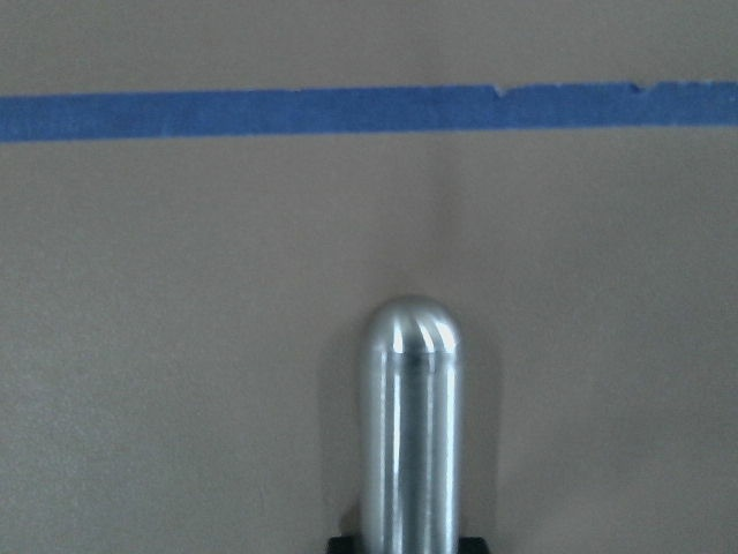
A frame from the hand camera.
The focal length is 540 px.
need distance the spot at (401, 359) to the spot at (498, 260)
Measure in millimetres. -> around 34 mm
how far is the spot at (132, 413) from the spot at (600, 292) in real life
Measure in millimetres. -> around 126 mm
If I drew a straight line from the spot at (9, 284) to the spot at (346, 189), how long would it be, in millimetres? -> around 86 mm
Is the spot at (346, 189) more distant from the camera than 90 mm? -> yep
Estimate the distance from the camera to the spot at (132, 413). Measure in millimetres. -> around 142 mm
How far does the camera sit from the spot at (234, 105), in millimetres? -> around 121 mm
